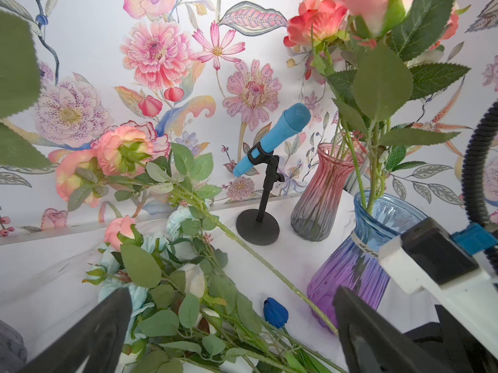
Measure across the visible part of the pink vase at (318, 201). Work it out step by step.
Real size ≈ 22.0 cm
Edges: (304, 239), (338, 149)
Size in pixels = √((338 - 304)² + (239 - 149)²) = 96 px
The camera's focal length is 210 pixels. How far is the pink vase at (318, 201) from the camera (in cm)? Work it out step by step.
Depth = focal length × real size / size in pixels = 210 × 22.0 / 96 = 48.1 cm
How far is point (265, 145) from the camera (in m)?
0.439
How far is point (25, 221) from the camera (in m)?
0.436
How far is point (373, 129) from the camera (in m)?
0.215
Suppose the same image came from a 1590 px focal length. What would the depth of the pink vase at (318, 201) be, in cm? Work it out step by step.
Depth = focal length × real size / size in pixels = 1590 × 22.0 / 96 = 364.4 cm
